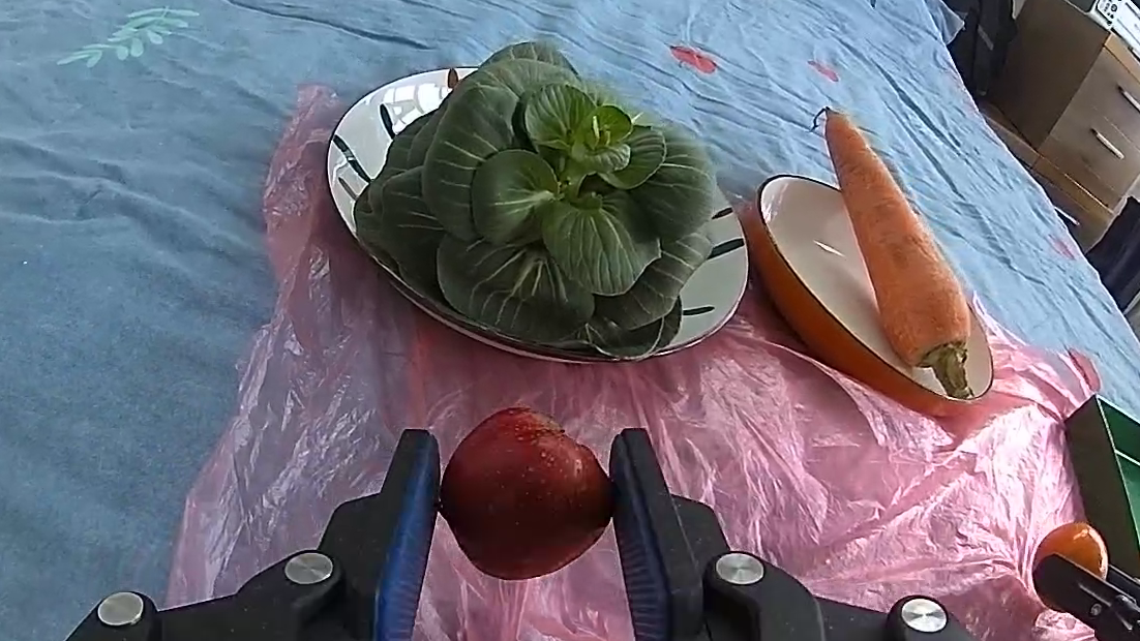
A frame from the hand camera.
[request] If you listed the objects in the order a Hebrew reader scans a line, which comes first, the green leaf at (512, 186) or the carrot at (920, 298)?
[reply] the carrot
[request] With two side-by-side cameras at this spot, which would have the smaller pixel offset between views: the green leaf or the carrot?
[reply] the carrot
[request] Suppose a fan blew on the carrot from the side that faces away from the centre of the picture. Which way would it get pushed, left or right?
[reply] left
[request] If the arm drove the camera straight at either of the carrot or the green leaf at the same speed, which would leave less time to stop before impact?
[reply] the green leaf
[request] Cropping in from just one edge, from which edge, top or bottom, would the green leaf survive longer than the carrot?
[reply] bottom
